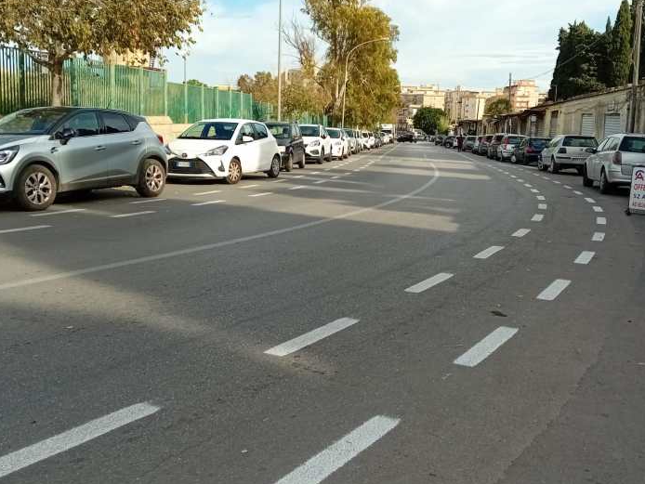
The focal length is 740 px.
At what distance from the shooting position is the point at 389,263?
27.7ft

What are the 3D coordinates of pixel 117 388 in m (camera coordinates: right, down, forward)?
(-1.20, 0.86, 4.38)

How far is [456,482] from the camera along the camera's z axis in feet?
11.0

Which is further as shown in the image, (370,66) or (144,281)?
(370,66)

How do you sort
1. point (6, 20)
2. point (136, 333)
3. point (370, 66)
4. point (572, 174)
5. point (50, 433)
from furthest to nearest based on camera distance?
point (370, 66), point (572, 174), point (6, 20), point (136, 333), point (50, 433)

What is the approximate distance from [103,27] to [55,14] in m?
1.41

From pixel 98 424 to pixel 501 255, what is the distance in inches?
254

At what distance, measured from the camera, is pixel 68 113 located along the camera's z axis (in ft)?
43.8

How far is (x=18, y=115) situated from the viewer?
44.0 feet

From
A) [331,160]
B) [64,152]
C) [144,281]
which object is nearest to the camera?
[144,281]

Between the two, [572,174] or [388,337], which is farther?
[572,174]

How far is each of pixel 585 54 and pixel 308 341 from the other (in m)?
69.4

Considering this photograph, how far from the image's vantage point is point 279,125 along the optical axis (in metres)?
26.1

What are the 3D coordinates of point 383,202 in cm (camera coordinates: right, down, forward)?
(126, -80, 1510)

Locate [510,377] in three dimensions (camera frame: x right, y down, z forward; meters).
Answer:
(1.22, 0.88, 4.76)

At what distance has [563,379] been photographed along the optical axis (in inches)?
187

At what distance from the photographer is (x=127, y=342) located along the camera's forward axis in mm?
5282

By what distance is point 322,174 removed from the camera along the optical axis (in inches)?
974

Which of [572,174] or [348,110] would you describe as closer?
[572,174]

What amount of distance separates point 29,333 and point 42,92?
16964mm

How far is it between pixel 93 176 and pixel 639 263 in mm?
9408

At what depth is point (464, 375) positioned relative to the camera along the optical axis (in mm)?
4762

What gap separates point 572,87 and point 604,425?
70241mm
